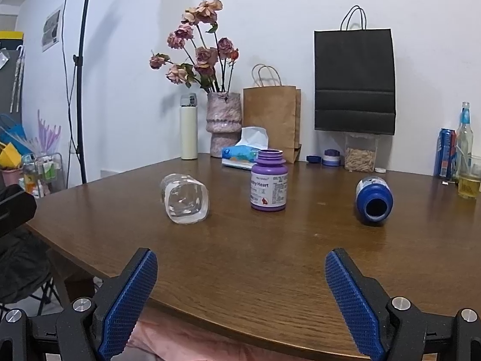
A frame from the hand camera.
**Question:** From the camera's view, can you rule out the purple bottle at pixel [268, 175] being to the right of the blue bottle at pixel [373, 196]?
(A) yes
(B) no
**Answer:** (A) yes

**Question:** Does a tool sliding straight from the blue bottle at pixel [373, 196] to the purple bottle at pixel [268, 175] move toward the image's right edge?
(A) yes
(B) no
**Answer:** (B) no

